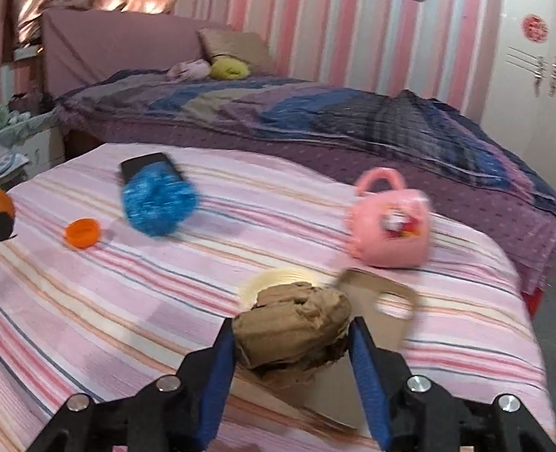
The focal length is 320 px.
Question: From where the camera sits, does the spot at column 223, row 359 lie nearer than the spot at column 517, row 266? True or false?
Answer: True.

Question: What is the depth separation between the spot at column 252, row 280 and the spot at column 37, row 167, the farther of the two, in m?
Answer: ~0.901 m.

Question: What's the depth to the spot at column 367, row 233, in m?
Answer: ~0.281 m.

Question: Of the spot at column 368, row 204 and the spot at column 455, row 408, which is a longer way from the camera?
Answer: The spot at column 368, row 204.

